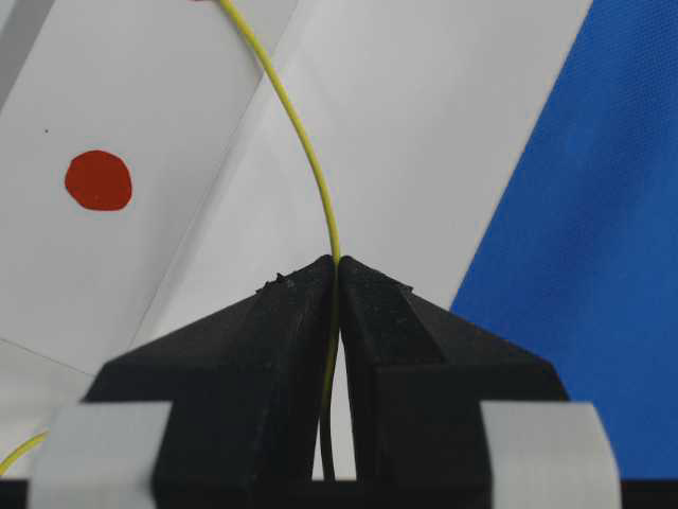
<question>need distance pixel (535,387) to pixel (342,62)
Report lengths in millimetres. Roughly is fine. Number only.</question>
<answer>150</answer>
<question>Estimate how far from the lens pixel (141,118) is. Report lengths in millimetres. Roughly is fine. Number only.</question>
<answer>174</answer>
<question>Depth-wise, pixel (535,387) or pixel (506,335): which comes first?</question>
<answer>pixel (535,387)</answer>
